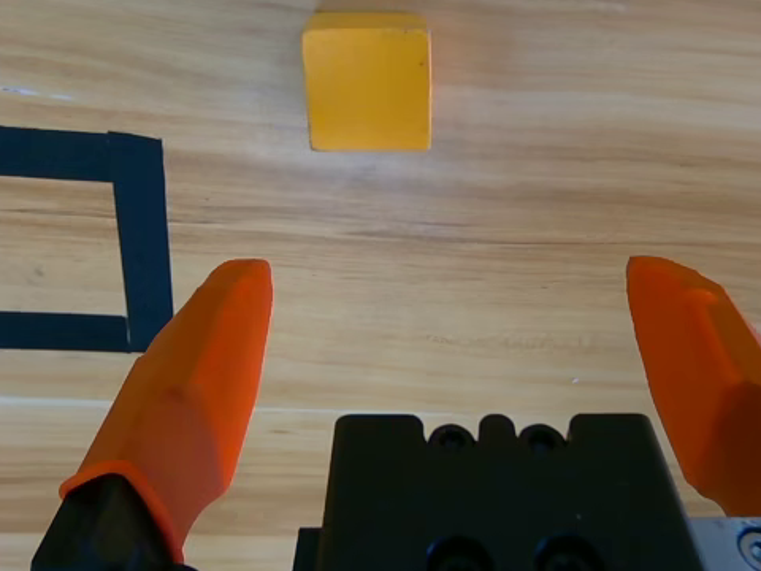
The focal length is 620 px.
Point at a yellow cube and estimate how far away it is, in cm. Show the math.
Position in the image: (365, 57)
Edges: (306, 81), (430, 81)
Size in pixels = 430 - 306 = 124 px
Real size ~ 3.8 cm
Distance = focal length * real size / size in pixels = 620 * 3.8 / 124 = 19.0 cm
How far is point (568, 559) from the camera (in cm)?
6.7
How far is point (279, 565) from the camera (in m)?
0.35
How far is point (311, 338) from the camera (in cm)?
28.2
